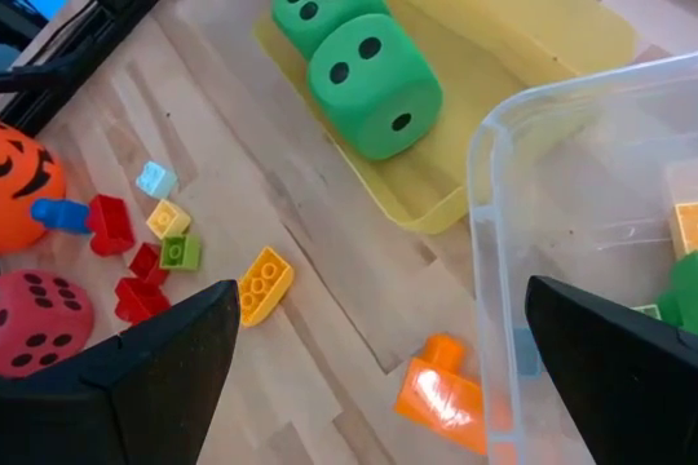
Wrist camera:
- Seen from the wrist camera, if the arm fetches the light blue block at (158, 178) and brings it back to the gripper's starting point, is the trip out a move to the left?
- yes
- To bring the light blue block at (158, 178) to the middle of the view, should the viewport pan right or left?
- left
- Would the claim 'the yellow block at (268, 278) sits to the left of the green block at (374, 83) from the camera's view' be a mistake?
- no
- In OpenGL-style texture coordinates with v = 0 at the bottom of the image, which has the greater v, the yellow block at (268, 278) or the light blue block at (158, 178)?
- the light blue block
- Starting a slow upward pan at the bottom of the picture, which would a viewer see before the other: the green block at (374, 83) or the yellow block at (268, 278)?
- the yellow block
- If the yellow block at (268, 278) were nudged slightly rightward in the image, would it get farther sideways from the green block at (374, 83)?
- no
